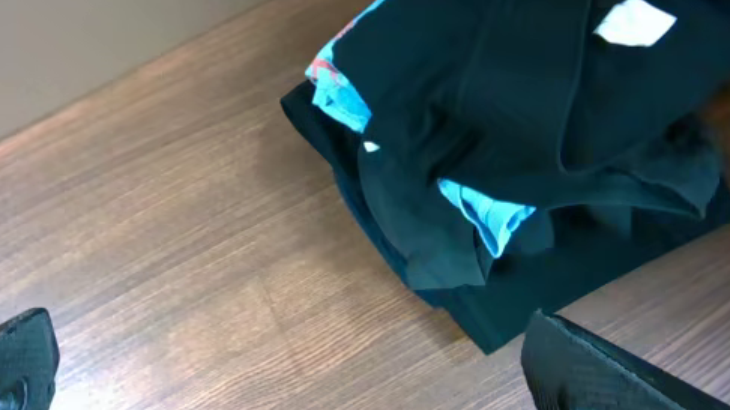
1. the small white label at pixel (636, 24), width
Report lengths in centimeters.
3 cm
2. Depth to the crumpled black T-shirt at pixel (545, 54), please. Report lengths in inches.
11 in
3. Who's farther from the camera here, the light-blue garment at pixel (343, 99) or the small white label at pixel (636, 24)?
The light-blue garment
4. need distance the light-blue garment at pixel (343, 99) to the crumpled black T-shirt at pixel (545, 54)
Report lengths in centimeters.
17 cm
